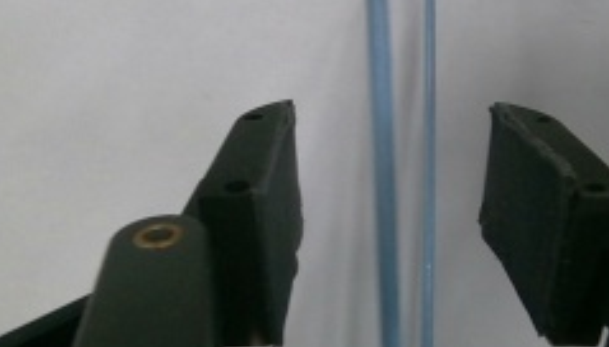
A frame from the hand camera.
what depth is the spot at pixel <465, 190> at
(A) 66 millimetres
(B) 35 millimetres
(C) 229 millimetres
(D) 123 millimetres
(C)
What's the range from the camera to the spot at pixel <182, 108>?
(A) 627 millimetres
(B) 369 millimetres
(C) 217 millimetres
(C)
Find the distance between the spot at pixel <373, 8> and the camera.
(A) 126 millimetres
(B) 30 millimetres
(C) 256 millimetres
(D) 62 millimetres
(C)
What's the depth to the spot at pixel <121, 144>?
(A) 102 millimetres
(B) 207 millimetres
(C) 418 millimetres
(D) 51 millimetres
(B)
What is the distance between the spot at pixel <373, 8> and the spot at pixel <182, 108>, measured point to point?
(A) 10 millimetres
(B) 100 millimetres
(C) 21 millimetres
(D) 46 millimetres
(B)
